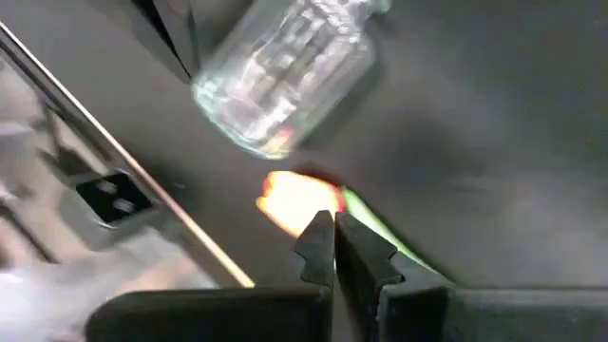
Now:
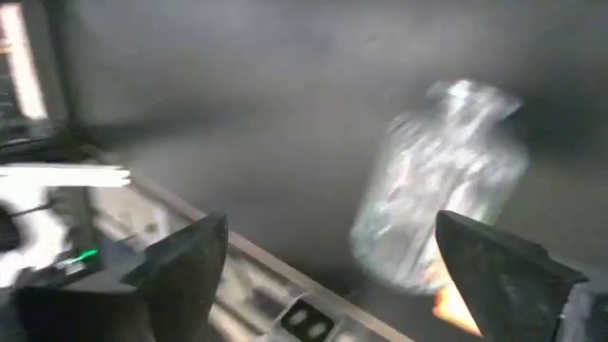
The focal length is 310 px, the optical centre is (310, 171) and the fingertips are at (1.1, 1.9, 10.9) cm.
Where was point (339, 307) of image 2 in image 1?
[159, 196]
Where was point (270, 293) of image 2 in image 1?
[82, 159]
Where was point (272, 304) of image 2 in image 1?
[78, 169]
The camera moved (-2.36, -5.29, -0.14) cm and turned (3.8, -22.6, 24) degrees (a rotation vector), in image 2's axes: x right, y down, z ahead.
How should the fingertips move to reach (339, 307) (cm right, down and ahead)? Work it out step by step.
In image 1: (159, 196)
Lens distortion: small
With the camera's turn undone = (159, 196) rotated by (-3.8, 22.6, -24) degrees = (312, 244)
Shift in y = 244 - 307 = -63 px
Pixels from centre = 244 - 171 = 73 px
Depth = (focal length · move down - pixels from centre · move ahead) / shift = (310 · (-5.29) - 73 · (-0.14)) / (-63) = (-1639.9 - (-10.22)) / (-63) = -1629.68 / (-63) = 25.9 cm
Right of the camera = (x - centre x) · depth / focal length = (339 - 310) · 25.9 / 310 = 2.4 cm
Down from the camera = (y - centre y) · depth / focal length = (307 - 171) · 25.9 / 310 = 11.4 cm
From the fingertips = (right, down, depth) - fingertips = (2.4, 11.4, 25.9) - (1.1, 1.9, 10.9) = (1.3, 9.5, 15.0) cm
If I closed now, would that point be between the fingertips? no
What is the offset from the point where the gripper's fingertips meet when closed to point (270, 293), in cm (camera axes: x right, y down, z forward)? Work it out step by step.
In image 1: (82, 159)
Lens distortion: small
With the camera's turn undone = (82, 159) rotated by (-3.8, 22.6, -24) degrees = (246, 235)
Shift in y = 235 - 293 = -58 px
Pixels from centre = 235 - 171 = 64 px
Depth = (focal length · move down - pixels from centre · move ahead) / shift = (310 · (-5.29) - 64 · (-0.14)) / (-58) = (-1639.9 - (-8.96)) / (-58) = -1630.94 / (-58) = 28.1 cm
Right of the camera = (x - centre x) · depth / focal length = (270 - 310) · 28.1 / 310 = -3.6 cm
Down from the camera = (y - centre y) · depth / focal length = (293 - 171) · 28.1 / 310 = 11.1 cm
From the fingertips = (right, down, depth) - fingertips = (-3.6, 11.1, 28.1) - (1.1, 1.9, 10.9) = (-4.7, 9.2, 17.2) cm
If I closed now, would that point be between the fingertips? no
